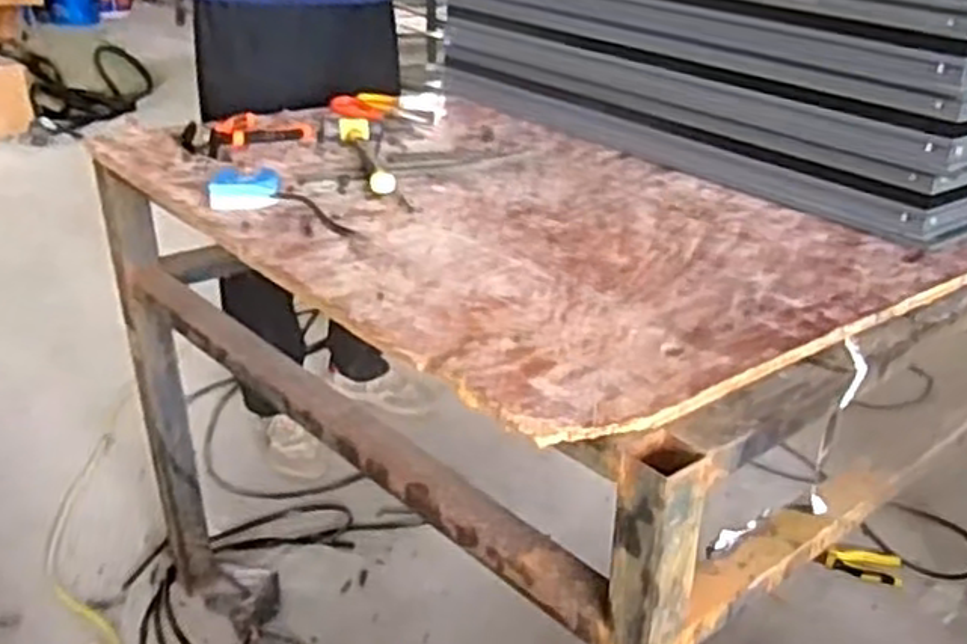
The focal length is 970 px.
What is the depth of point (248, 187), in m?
1.039
